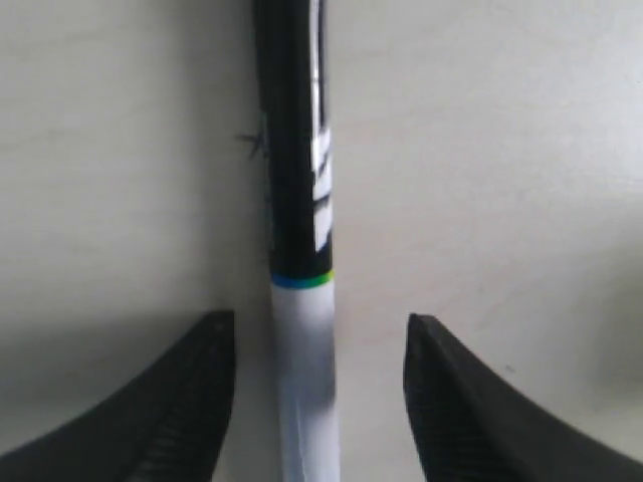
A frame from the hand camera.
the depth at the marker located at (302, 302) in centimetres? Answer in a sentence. The marker located at (302, 302) sits about 11.0 centimeters away.
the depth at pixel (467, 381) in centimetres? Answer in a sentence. Pixel (467, 381) sits about 8.6 centimeters away.
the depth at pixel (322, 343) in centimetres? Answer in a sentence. Pixel (322, 343) sits about 11.5 centimeters away.
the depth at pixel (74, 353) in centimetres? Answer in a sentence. Pixel (74, 353) sits about 11.2 centimeters away.
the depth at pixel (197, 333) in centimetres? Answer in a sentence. Pixel (197, 333) sits about 10.1 centimeters away.
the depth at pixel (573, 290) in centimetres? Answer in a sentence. Pixel (573, 290) sits about 14.4 centimeters away.
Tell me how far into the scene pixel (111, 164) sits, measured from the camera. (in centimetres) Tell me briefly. About 10.2 centimeters.
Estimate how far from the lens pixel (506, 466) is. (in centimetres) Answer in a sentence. I'd say 6.3 centimeters.
